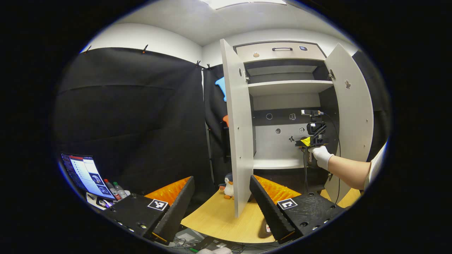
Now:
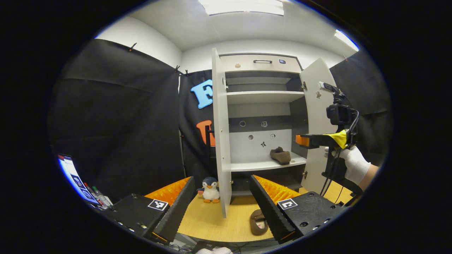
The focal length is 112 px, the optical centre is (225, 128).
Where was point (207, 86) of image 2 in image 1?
hidden
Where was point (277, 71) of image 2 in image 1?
[299, 58]
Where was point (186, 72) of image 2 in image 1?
[208, 66]
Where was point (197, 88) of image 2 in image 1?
[221, 81]
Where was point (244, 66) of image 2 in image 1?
[263, 55]
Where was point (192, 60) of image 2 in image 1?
[212, 54]
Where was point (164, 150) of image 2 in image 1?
[191, 144]
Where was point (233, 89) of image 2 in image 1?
[256, 79]
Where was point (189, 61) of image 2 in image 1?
[210, 55]
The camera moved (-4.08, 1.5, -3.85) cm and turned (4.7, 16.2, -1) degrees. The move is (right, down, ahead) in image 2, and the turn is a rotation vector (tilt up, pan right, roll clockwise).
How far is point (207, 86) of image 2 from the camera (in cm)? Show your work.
Match in image 1: hidden, so can't triangulate
Estimated depth ≈ 118.0 cm
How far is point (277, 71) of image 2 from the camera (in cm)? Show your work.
Match in image 1: (299, 58)
Lens distortion: too large to triangulate
Estimated depth ≈ 54.4 cm
